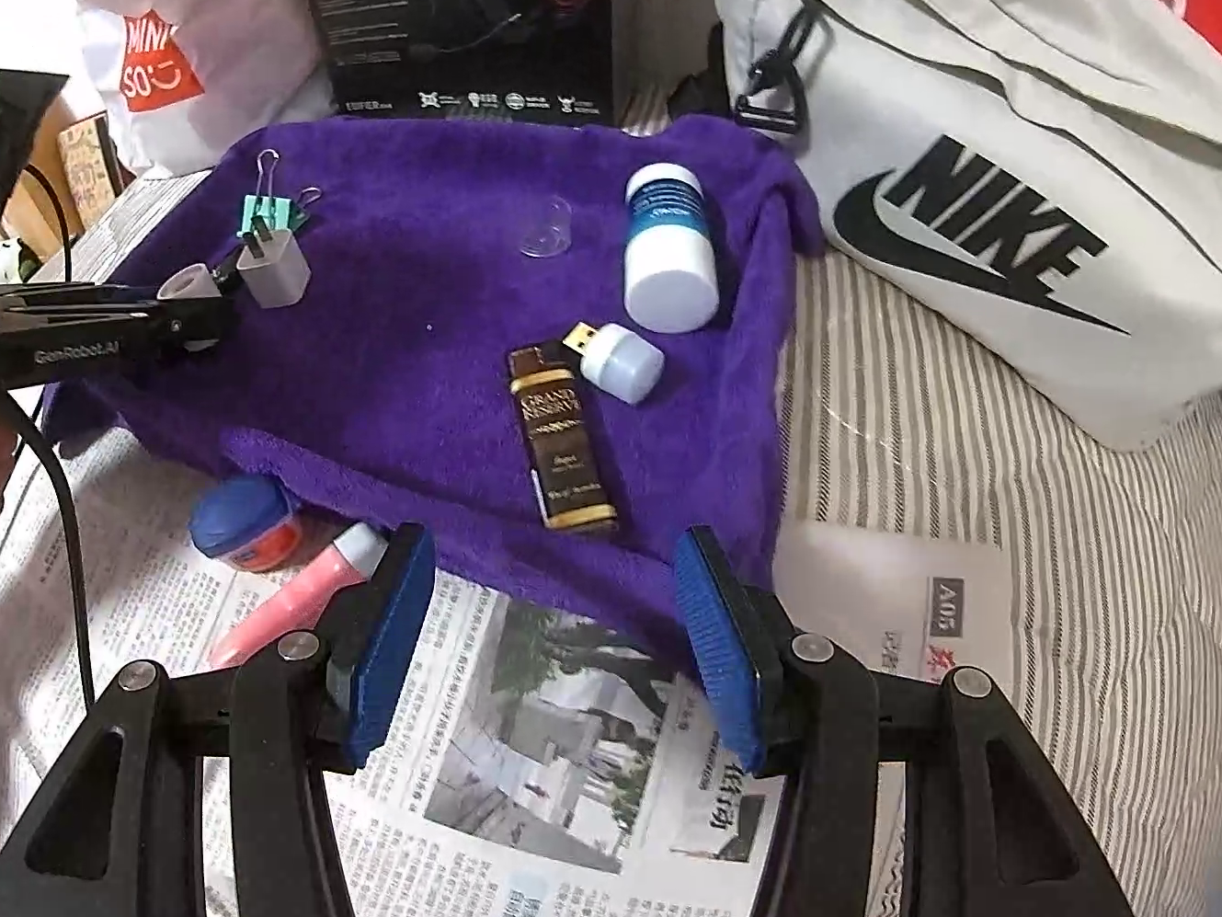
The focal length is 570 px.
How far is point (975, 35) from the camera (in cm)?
15.0
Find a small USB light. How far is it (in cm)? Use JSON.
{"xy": [622, 361], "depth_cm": 19.3}
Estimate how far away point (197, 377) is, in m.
0.234
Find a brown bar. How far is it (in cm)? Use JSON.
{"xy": [563, 440], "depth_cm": 18.9}
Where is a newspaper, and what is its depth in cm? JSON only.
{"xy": [544, 780], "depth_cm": 13.7}
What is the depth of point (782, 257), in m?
0.206
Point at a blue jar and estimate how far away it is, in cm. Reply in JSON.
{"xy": [245, 518], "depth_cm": 15.8}
